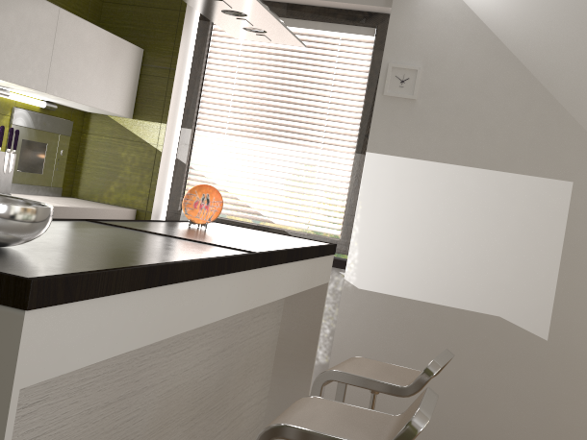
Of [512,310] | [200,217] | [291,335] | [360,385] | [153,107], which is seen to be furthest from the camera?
[153,107]

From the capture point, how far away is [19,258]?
169 centimetres

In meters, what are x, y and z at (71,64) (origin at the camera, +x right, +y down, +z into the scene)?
(-1.15, -0.81, 4.36)

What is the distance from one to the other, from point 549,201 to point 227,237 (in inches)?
78.3

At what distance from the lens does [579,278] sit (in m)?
4.53

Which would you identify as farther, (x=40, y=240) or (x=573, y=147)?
(x=573, y=147)

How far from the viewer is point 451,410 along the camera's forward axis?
467 cm

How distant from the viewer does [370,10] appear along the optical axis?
5008mm

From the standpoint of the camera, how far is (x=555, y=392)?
4551mm

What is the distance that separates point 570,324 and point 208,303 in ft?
8.94

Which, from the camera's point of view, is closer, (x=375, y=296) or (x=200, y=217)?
(x=200, y=217)

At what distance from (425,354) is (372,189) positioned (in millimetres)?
947

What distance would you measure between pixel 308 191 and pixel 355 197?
30 centimetres

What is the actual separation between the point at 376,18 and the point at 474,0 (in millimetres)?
624

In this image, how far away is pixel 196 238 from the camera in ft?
10.0

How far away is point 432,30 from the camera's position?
15.4 feet

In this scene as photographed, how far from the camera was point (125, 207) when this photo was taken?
5.16 metres

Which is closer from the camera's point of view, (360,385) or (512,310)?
(360,385)

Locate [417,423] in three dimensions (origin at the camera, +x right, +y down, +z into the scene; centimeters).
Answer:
(31, 52, 221)

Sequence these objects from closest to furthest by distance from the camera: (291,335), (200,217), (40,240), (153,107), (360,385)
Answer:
(40,240) < (360,385) < (200,217) < (291,335) < (153,107)

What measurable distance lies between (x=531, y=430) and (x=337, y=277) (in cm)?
131

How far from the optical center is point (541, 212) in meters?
4.57

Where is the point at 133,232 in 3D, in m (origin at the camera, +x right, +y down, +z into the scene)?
(-0.53, 0.04, 2.82)
